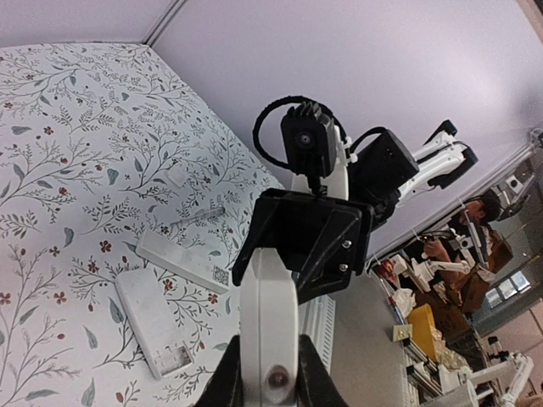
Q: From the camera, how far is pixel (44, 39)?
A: It's about 40.7 centimeters away.
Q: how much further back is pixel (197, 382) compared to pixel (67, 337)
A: Around 7.5 centimeters deeper.
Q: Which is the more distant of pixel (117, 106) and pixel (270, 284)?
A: Pixel (117, 106) is the more distant one.
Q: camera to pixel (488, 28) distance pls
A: Pixel (488, 28) sits about 54.4 centimeters away.
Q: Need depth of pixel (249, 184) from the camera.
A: I'd say 67.9 centimeters.
